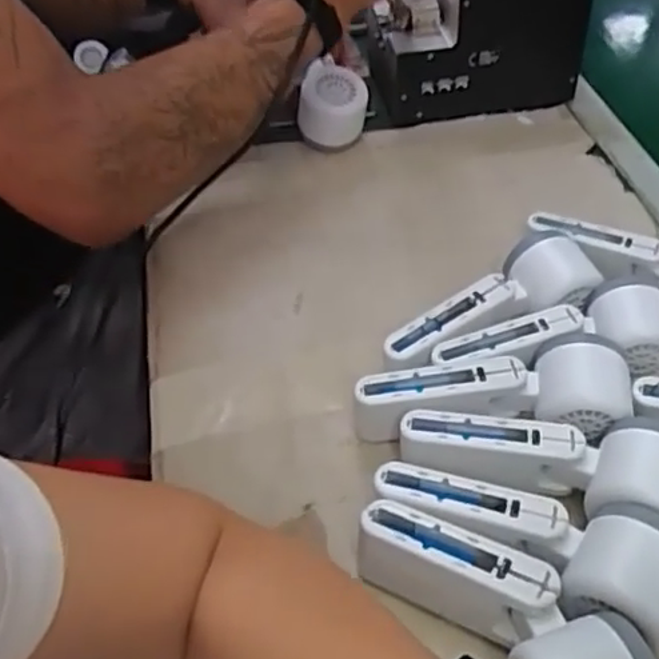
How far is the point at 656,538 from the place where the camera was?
38.0 cm

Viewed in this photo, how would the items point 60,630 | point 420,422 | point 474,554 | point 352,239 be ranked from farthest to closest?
point 352,239 > point 420,422 > point 474,554 > point 60,630

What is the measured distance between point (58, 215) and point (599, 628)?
0.382 meters

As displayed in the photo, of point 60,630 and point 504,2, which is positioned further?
point 504,2

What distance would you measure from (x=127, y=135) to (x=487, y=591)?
13.06 inches

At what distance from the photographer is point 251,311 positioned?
55.3 centimetres

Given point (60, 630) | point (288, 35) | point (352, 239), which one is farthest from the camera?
point (352, 239)

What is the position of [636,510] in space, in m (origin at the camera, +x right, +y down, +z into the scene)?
(0.159, 0.093, 0.397)

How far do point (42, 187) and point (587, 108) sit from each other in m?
0.500

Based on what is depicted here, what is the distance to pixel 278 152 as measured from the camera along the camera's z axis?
0.675m

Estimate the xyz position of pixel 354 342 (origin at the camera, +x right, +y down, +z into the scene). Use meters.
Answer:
(0.018, 0.008, 0.534)

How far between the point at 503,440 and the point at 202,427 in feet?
0.594

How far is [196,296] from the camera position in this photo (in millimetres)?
566

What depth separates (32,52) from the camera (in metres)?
0.457

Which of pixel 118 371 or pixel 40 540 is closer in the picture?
pixel 40 540

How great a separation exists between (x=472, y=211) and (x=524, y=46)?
0.165m

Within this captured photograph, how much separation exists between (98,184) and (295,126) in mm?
263

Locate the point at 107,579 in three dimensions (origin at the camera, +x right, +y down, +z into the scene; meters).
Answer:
(-0.088, 0.099, 0.341)

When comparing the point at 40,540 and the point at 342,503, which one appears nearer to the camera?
the point at 40,540

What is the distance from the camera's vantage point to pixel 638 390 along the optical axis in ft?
1.511

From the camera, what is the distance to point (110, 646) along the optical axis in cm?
34.2

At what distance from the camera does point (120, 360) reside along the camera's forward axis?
0.698 m

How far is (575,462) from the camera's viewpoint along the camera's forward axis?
42.8 cm
